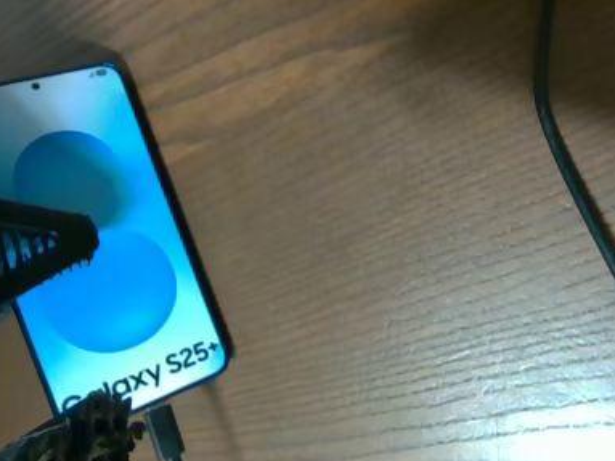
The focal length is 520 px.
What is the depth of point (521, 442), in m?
0.20
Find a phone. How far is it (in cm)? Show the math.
Location: (50, 132)
Edges: (29, 78), (152, 403)
Span in pixels = sqrt((152 - 29)^2 + (403 - 78)^2) = 347 px
Physical span ≈ 15.5 cm
Distance = focal length * physical span / span in pixels = 520 * 15.5 / 347 = 23.2 cm
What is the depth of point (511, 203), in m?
0.20
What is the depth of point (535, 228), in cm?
19.3
